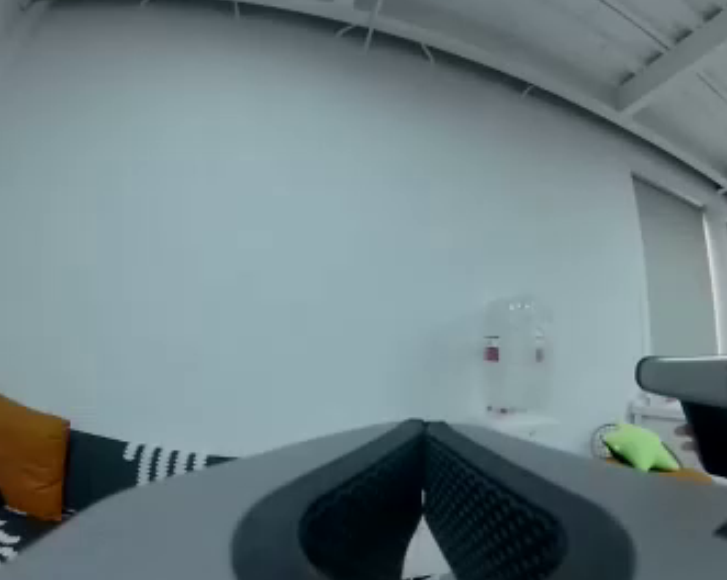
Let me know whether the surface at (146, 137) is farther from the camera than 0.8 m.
yes
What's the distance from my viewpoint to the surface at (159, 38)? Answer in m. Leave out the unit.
1.33
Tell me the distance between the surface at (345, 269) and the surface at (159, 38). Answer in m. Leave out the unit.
1.54
